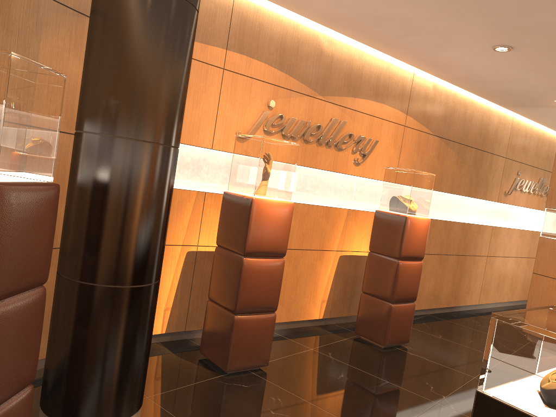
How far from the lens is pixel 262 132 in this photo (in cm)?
482

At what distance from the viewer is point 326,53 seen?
17.0ft

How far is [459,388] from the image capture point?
4.52 meters

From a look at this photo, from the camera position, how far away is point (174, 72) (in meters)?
2.77

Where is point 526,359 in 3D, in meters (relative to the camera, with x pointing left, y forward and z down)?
(-1.08, 2.10, 0.66)

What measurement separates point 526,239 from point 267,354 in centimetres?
670

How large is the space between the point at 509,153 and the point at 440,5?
479 centimetres

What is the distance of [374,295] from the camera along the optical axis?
545 cm

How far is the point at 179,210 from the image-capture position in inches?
172

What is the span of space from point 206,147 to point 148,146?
1736 millimetres

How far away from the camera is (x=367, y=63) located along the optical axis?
5614 mm

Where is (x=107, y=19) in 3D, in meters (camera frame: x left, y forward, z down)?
(0.93, 2.64, -1.03)

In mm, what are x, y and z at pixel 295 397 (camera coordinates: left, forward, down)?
(-135, 3790, 1489)

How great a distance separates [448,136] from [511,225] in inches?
106

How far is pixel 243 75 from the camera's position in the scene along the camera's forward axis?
459 cm

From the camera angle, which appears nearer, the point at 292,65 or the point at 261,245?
the point at 261,245

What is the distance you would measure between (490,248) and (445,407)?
4.70 meters

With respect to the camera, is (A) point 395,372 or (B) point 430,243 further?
(B) point 430,243

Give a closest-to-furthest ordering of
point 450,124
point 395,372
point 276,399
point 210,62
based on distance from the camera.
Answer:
point 276,399
point 210,62
point 395,372
point 450,124

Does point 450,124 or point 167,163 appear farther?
point 450,124

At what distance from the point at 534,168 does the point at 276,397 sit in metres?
7.13

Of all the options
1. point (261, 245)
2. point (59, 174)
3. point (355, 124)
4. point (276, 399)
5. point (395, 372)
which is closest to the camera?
point (59, 174)

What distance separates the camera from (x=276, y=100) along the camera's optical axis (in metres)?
4.87
